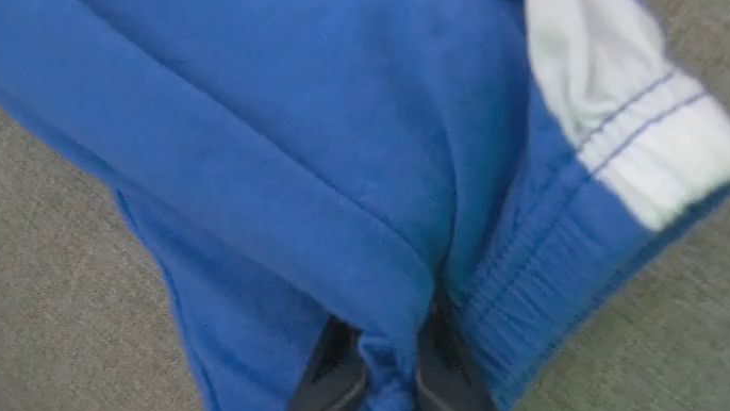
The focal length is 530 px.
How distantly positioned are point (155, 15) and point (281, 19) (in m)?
0.04

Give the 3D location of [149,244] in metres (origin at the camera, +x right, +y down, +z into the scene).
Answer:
(-0.055, 0.010, 0.136)

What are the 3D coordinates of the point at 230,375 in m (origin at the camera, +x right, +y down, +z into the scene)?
(-0.032, 0.040, 0.123)

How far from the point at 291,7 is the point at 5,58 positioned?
81 mm

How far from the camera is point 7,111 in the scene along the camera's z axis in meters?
0.15

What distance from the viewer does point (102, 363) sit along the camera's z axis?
0.482 ft

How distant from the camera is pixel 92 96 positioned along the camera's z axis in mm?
136

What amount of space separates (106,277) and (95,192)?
0.078 feet

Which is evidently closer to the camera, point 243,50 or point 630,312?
point 630,312

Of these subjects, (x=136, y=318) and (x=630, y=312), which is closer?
(x=630, y=312)

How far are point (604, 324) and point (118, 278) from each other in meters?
0.12

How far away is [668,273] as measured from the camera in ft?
0.36

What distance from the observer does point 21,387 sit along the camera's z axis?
0.16 metres

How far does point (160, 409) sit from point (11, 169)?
8.4 cm

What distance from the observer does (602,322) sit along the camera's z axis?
4.34 inches

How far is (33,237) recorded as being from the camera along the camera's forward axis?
0.511ft

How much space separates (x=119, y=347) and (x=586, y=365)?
0.397ft

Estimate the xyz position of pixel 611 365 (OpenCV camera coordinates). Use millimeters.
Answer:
(53, 35, 108)

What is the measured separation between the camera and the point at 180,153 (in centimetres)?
12.3

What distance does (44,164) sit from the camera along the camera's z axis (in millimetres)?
154
